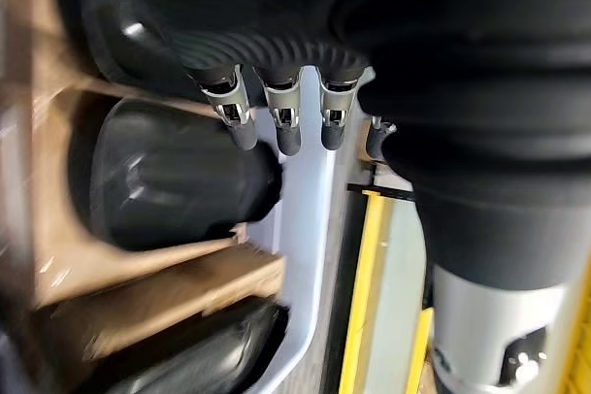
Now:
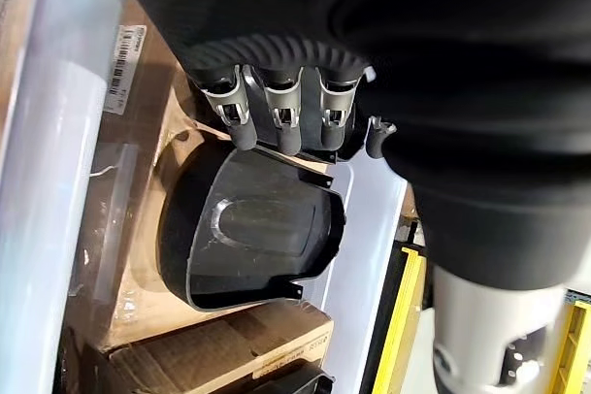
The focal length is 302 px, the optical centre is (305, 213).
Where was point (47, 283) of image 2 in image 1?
out of view
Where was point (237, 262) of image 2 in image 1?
[167, 217]
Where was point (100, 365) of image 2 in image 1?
[39, 328]
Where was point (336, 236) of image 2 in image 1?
[272, 181]
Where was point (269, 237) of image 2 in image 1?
[199, 189]
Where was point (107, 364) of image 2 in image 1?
[45, 326]
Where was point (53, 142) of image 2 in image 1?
out of view
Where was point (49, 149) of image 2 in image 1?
out of view
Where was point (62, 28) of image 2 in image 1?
out of view
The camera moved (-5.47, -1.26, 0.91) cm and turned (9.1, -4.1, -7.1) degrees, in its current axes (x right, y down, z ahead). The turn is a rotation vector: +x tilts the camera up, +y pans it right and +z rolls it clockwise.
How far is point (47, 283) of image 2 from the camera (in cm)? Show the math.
Match in image 1: out of view, so can't triangulate
Depth by eye ≈ 12.6 cm
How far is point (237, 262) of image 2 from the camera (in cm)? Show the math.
Match in image 1: (167, 217)
Lens distortion: small
Corrected for the turn = (167, 217) rotated by (-9.1, 4.1, 7.1) degrees = (189, 249)
Parallax in x = 189 − 237 = -48 px
Pixels from centre = 189 − 305 = -116 px
Depth = (focal length × move right − pixels from centre × move ahead) / parallax = (302 × (-5.47) − (-116) × 0.91) / (-48) = (-1651.94 − (-105.56)) / (-48) = -1546.38 / (-48) = 32.2 cm
